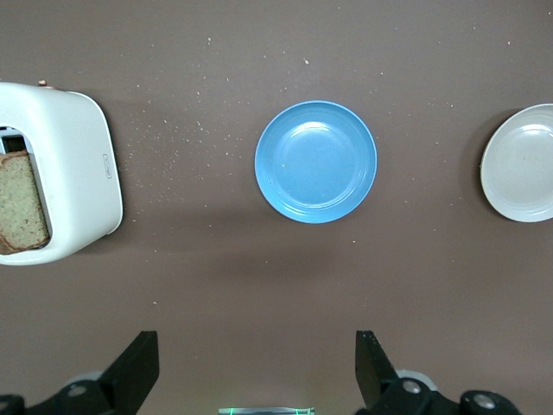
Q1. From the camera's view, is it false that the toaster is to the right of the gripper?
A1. yes

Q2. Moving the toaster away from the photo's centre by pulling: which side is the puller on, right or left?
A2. left

